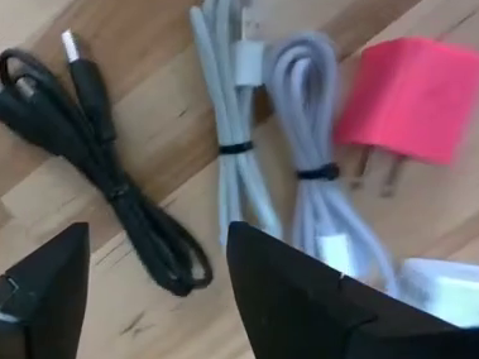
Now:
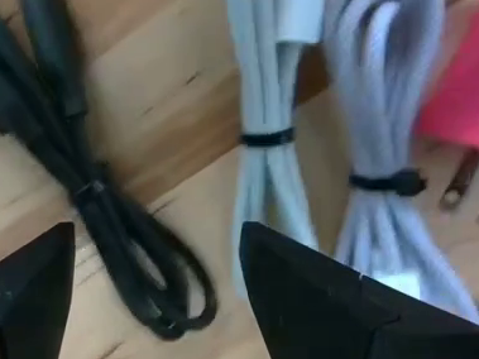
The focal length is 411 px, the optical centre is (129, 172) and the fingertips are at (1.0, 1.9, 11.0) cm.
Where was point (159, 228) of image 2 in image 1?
[169, 219]
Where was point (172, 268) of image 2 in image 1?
[180, 247]
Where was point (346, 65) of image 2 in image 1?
[280, 98]
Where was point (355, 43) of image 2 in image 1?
[284, 84]
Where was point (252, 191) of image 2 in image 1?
[229, 184]
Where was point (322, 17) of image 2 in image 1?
[262, 69]
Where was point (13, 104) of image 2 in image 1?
[68, 134]
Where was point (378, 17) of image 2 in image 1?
[296, 67]
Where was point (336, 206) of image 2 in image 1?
[288, 193]
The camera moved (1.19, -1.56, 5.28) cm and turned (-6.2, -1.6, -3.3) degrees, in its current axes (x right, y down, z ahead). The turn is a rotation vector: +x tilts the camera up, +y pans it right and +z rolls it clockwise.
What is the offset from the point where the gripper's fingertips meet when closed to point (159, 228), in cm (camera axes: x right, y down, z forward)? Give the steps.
Same point in image 1: (169, 219)
Lens distortion: small
Without the rotation = (169, 219) rotated by (6.2, 1.6, 3.3) degrees = (179, 177)
Disparity in y = 177 - 228 = -51 px
Pixels from centre = 177 - 172 = 5 px
Depth = (focal length · move down - pixels from centre · move ahead) / disparity = (411 · (-1.56) - 5 · 5.28) / (-51) = (-641.16 - 26.4) / (-51) = -667.56 / (-51) = 13.1 cm
Right of the camera = (x - centre x) · depth / focal length = (159 - 129) · 13.1 / 411 = 1.0 cm
Down from the camera = (y - centre y) · depth / focal length = (228 - 172) · 13.1 / 411 = 1.8 cm
Offset = (right, down, depth) - fingertips = (1.0, 1.8, 13.1) - (1.0, 1.9, 11.0) = (0.0, -0.1, 2.1) cm
Would the fingertips close on that exact spot? no
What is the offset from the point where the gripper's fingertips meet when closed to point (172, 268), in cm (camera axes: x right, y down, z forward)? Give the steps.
Same point in image 1: (180, 247)
Lens distortion: small
Without the rotation = (180, 247) rotated by (6.2, 1.6, 3.3) degrees = (188, 205)
Disparity in y = 205 - 268 = -63 px
Pixels from centre = 205 - 172 = 33 px
Depth = (focal length · move down - pixels from centre · move ahead) / disparity = (411 · (-1.56) - 33 · 5.28) / (-63) = (-641.16 - 174.24) / (-63) = -815.4 / (-63) = 12.9 cm
Right of the camera = (x - centre x) · depth / focal length = (172 - 129) · 12.9 / 411 = 1.3 cm
Down from the camera = (y - centre y) · depth / focal length = (268 - 172) · 12.9 / 411 = 3.0 cm
Offset = (right, down, depth) - fingertips = (1.3, 3.0, 12.9) - (1.0, 1.9, 11.0) = (0.3, 1.1, 1.9) cm
Would the fingertips close on that exact spot? maybe
